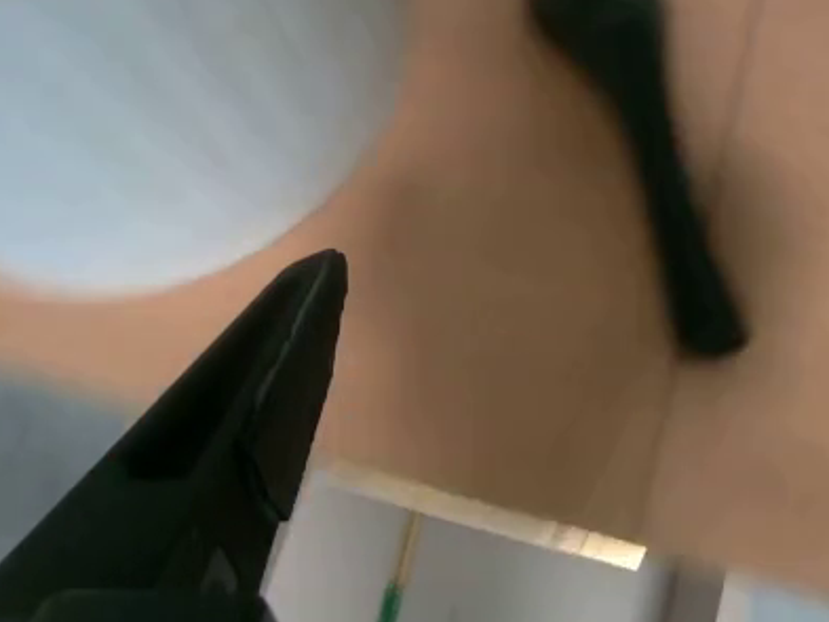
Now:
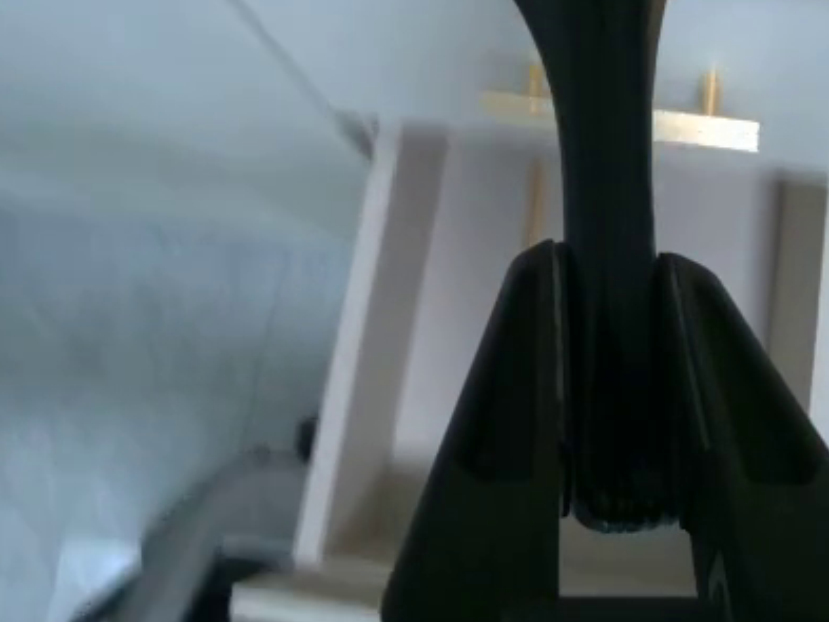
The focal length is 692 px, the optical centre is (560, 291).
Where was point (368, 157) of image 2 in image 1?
hidden
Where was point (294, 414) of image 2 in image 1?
hidden
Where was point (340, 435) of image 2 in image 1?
out of view
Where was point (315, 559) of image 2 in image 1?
out of view
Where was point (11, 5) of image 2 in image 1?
out of view
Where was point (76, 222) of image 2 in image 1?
out of view
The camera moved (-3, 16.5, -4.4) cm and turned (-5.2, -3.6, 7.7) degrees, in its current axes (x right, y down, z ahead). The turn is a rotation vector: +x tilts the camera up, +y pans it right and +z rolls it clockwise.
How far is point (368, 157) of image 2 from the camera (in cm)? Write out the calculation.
In image 1: hidden, so can't triangulate
Estimated depth ≈ 56.7 cm
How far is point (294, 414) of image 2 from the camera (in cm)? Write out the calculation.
In image 1: hidden, so can't triangulate
Estimated depth ≈ 104.9 cm
